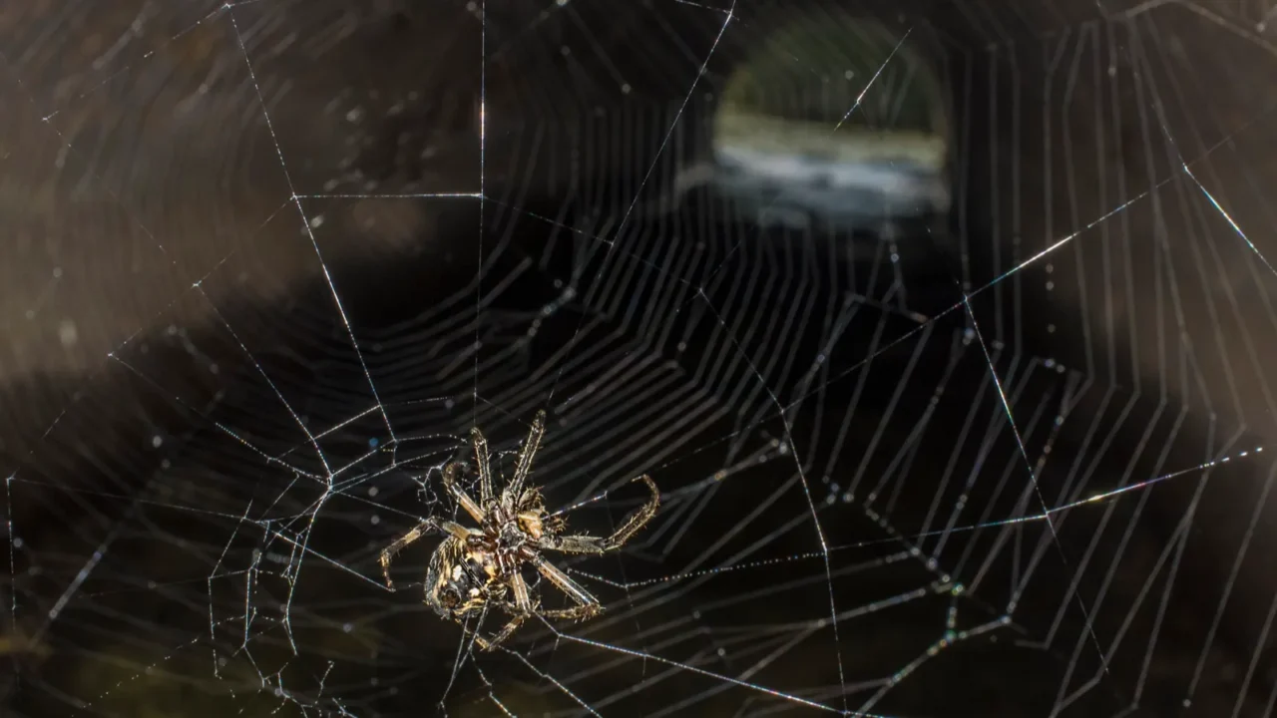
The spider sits 90 millimeters from the camera.
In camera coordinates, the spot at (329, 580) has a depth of 85 millimeters.
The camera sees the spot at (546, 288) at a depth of 87 millimeters.
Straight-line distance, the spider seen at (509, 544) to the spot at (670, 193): 38 millimeters.
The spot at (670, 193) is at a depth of 88 millimeters.
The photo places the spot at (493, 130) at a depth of 83 millimeters.
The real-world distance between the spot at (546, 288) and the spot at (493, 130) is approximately 15 millimeters.
